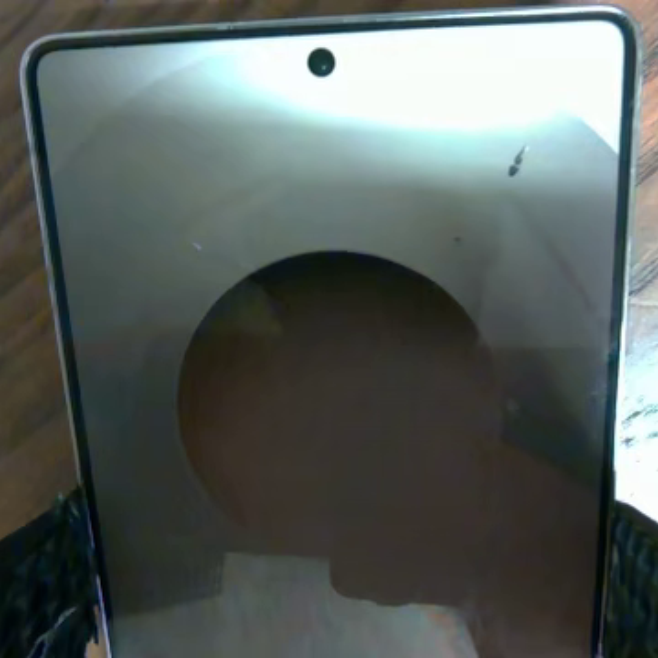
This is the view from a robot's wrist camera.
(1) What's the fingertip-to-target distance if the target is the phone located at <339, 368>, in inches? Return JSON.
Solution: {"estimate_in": 1.3}
